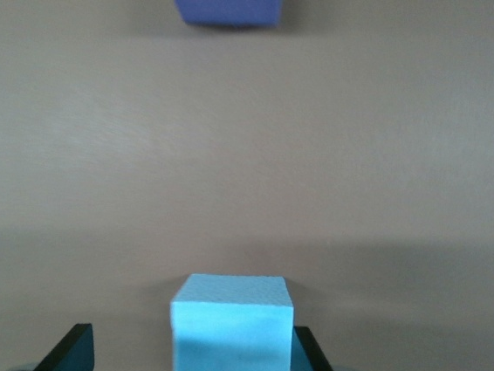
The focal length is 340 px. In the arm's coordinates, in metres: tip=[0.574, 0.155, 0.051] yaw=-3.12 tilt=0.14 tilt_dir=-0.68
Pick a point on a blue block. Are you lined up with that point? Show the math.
Blue block: at (253, 17)
Spot straight below the gripper: (195, 333)
Offset right in the image ≈ 0.031 m
Offset up in the image ≈ 0.171 m
Image right, in the arm's axes = (cos(yaw), sin(yaw)) = (cos(-3.12), sin(-3.12)) = (-1.000, -0.022)
Image up, in the arm's axes = (-sin(yaw), cos(yaw)) = (0.022, -1.000)
Move = offset right × image right + offset up × image up = 0.031 × (-1.000, -0.022) + 0.171 × (0.022, -1.000) = (-0.027, -0.172) m
Goal = tip + move = (0.574, 0.155) + (-0.027, -0.172) = (0.547, -0.017) m
Length of the move = √((-0.027)² + (-0.172)²) = 0.174 m
Lined up (within 0.02 m)? 0.174 ≥ 0.02, so no
